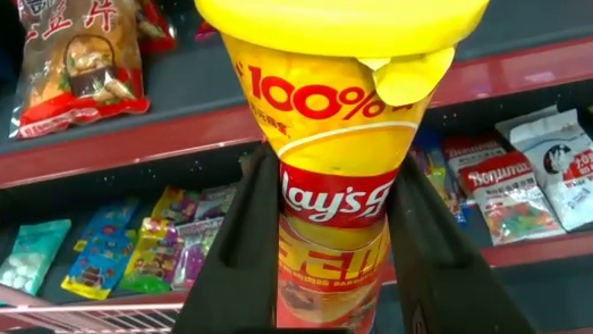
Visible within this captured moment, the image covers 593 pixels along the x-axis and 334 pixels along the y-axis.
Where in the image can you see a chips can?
[331,130]

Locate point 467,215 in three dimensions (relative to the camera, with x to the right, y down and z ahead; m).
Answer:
(0.331, 0.093, 0.694)

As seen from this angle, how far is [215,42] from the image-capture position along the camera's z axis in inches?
20.28

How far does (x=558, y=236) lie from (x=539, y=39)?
0.446 m

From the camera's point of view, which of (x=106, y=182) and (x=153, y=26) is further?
(x=106, y=182)

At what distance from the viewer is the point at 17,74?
602mm

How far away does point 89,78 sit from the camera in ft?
1.412

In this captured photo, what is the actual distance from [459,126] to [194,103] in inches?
25.36

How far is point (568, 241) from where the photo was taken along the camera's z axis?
0.640 meters

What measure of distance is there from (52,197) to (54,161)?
59.4 cm

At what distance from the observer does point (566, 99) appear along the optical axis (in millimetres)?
791

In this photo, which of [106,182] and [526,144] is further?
[106,182]

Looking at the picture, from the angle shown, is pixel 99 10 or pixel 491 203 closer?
pixel 99 10

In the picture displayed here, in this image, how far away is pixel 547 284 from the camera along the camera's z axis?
0.957 m

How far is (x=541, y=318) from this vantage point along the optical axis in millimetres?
916

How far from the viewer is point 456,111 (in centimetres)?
79.7

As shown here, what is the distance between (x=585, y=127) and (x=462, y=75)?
23.95 inches

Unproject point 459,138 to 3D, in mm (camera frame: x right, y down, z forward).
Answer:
(374, -65, 823)
